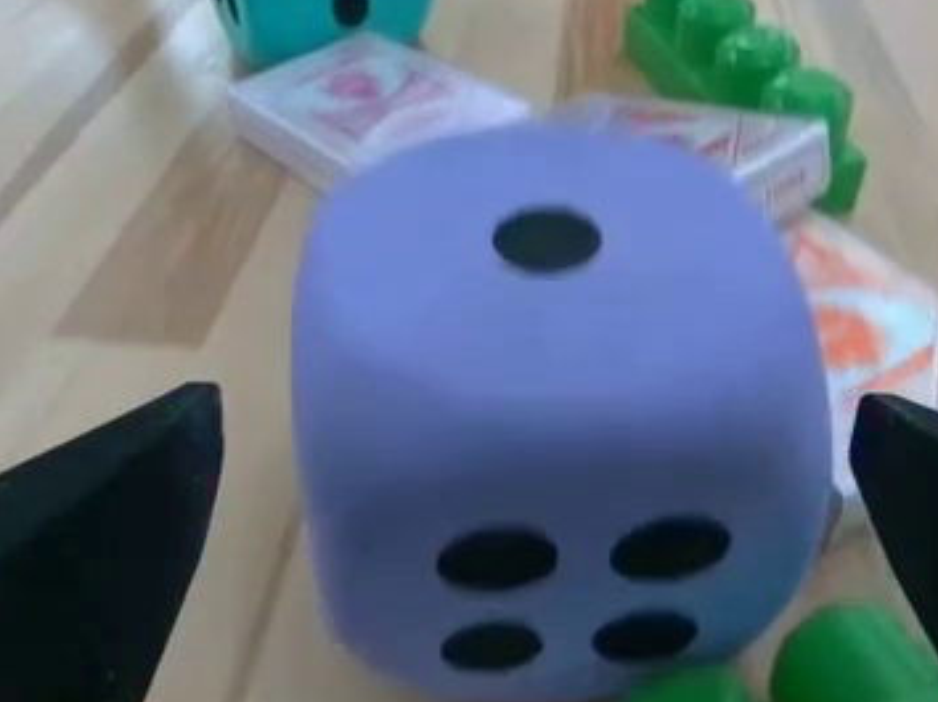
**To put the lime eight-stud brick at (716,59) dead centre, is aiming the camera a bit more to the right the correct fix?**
Yes

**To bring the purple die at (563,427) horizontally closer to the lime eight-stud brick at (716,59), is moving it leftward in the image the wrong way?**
Yes

